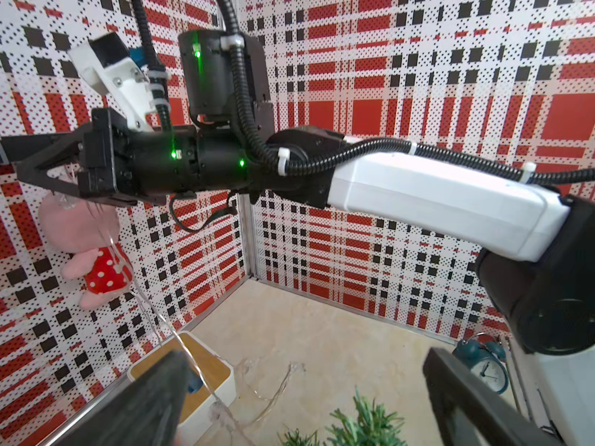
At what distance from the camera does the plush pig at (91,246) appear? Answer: 39.0 centimeters.
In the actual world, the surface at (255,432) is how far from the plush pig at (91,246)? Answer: 39.4 centimeters.
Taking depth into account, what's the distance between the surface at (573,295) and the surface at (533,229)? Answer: 5.4 centimeters.
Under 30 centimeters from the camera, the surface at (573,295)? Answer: Yep.
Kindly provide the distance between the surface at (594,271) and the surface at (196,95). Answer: 32.1 centimeters.
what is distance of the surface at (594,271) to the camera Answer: 17.0 centimeters.
